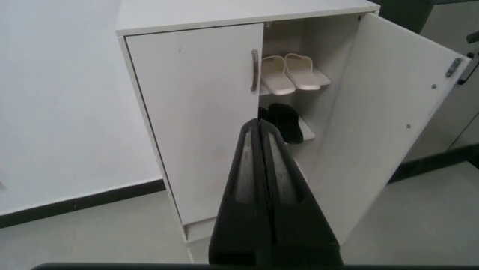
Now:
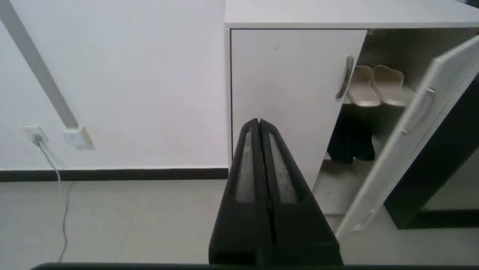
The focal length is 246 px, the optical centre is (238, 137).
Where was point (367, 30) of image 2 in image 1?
[264, 23]
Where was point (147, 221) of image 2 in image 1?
[90, 253]
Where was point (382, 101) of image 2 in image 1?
[296, 87]
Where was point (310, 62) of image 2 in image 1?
[217, 60]
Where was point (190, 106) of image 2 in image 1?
[114, 121]
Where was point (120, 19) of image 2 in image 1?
[1, 36]
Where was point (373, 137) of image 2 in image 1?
[300, 120]
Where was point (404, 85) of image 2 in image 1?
[314, 69]
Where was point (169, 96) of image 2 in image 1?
[87, 114]
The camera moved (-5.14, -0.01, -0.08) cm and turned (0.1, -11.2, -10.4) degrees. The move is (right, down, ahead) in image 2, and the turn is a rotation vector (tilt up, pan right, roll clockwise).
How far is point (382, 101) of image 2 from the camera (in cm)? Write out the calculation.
Match in image 1: (296, 87)
Lens distortion: small
With the camera's turn undone = (296, 87) rotated by (-0.1, 11.2, 10.4) degrees = (359, 101)
Parallax in x = 359 - 382 = -23 px
Pixels from centre = 359 - 238 = 121 px
Depth = (focal length * move right - pixels from centre * move ahead) / parallax = (246 * (-5.14) - 121 * (-0.08)) / (-23) = (-1264.44 - (-9.68)) / (-23) = -1254.76 / (-23) = 54.6 cm
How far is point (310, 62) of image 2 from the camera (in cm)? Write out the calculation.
Match in image 1: (217, 60)
Lens distortion: small
With the camera's turn undone = (217, 60) rotated by (-0.1, 11.2, 10.4) degrees = (279, 62)
Parallax in x = 279 - 310 = -31 px
Pixels from centre = 279 - 238 = 41 px
Depth = (focal length * move right - pixels from centre * move ahead) / parallax = (246 * (-5.14) - 41 * (-0.08)) / (-31) = (-1264.44 - (-3.28)) / (-31) = -1261.16 / (-31) = 40.7 cm
